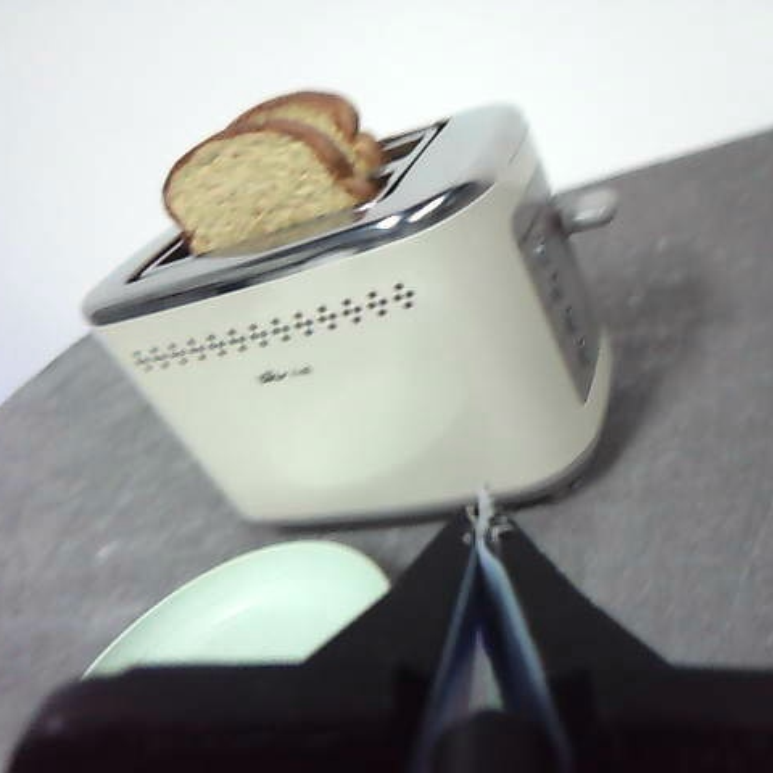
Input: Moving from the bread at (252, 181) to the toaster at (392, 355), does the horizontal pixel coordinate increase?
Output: yes
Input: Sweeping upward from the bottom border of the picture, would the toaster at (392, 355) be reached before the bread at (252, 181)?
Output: yes
